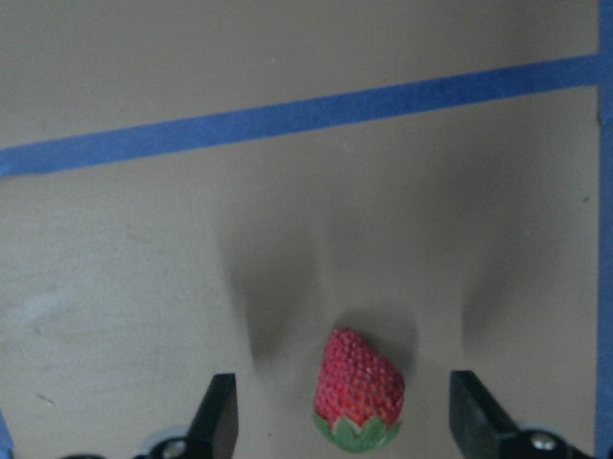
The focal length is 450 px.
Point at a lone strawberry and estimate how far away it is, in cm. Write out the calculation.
Location: (360, 386)
Edge pixels: (316, 384), (402, 397)
Apparent size = √((402 - 316)² + (397 - 384)²) = 87 px
Real size ≈ 2.9 cm
Distance = focal length × real size / apparent size = 450 × 2.9 / 87 = 15.0 cm
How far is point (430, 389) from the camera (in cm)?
17.8
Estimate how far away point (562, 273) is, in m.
0.171
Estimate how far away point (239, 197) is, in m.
0.152
